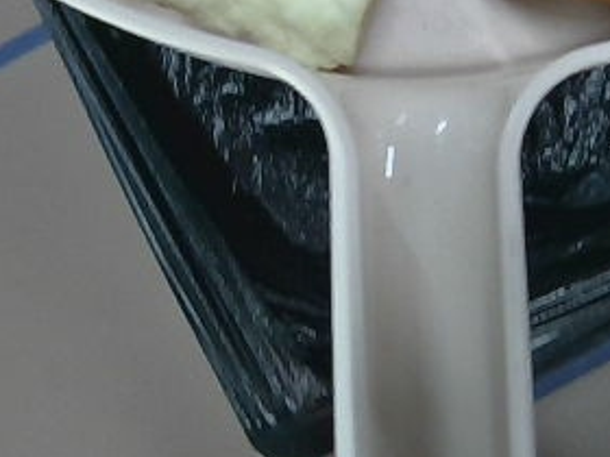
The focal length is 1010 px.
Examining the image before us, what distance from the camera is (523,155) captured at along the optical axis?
0.968ft

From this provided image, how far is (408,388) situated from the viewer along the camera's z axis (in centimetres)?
15.1

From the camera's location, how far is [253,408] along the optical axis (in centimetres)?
28.7

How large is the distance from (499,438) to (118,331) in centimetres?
29.3

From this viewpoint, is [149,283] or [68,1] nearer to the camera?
[68,1]

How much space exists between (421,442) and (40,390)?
299 millimetres

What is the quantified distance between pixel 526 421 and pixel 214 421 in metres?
0.275

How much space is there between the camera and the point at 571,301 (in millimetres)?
288

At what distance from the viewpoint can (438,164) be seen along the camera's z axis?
0.155 m

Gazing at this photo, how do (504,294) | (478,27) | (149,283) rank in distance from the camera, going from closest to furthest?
(504,294) < (478,27) < (149,283)

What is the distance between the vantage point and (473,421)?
0.485 ft

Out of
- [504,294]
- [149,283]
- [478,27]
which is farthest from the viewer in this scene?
[149,283]

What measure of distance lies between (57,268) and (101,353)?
41 millimetres

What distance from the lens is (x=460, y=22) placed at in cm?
20.6

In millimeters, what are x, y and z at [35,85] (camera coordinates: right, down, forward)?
(-117, -62, 446)

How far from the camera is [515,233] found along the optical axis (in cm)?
14.8

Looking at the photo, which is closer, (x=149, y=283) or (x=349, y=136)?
(x=349, y=136)

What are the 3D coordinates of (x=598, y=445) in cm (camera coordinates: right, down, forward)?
(11.2, 8.3, 38.4)

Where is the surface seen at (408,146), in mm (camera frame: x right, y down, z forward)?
(16, -13, 156)

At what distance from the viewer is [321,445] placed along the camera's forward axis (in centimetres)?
29.2

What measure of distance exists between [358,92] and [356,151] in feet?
0.035

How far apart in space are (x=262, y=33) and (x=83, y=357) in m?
0.261
